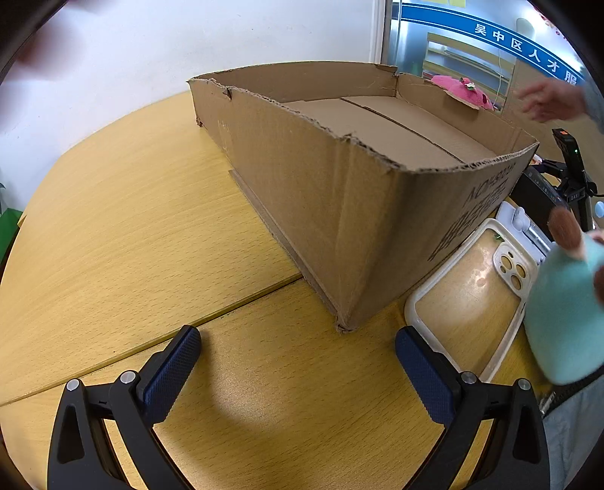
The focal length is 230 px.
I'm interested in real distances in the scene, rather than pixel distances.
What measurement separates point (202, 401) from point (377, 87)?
535 mm

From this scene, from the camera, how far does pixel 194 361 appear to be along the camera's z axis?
100mm

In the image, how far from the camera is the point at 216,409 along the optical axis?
0.091m

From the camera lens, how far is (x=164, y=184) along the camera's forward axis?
0.635ft

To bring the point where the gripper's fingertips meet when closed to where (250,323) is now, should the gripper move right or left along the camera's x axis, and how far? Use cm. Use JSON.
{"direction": "left", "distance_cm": 2.6}

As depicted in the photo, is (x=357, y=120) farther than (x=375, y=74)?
No

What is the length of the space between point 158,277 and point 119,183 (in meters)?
0.171

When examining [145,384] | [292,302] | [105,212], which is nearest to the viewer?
[145,384]

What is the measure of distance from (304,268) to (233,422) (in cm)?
9.4

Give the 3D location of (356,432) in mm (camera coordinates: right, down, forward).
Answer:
(28, 84, 86)

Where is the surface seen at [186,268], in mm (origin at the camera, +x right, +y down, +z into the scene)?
(-73, 7, 138)

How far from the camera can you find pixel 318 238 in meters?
0.099

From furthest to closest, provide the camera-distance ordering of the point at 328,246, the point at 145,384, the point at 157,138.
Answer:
the point at 157,138, the point at 328,246, the point at 145,384

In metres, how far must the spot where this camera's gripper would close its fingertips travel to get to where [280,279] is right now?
0.025

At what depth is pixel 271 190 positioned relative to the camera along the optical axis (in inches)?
5.13

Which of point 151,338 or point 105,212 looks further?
point 105,212

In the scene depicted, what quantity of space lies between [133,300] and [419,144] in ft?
1.126

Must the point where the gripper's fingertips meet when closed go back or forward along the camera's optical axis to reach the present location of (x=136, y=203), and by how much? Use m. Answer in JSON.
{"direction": "forward", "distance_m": 0.047}

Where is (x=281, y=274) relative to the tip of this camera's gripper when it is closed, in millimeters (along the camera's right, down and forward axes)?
(-10, -25, 7)

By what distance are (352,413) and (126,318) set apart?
0.143 m

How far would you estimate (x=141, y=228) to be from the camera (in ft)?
0.521

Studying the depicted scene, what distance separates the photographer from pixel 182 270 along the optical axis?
0.137 metres

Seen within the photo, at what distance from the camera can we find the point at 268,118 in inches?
3.55

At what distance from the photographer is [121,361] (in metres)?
0.099

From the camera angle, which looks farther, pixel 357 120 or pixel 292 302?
pixel 357 120

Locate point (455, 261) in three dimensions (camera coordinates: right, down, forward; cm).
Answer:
(11.6, 0.2, 14.5)

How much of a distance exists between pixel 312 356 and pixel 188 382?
2.64 inches
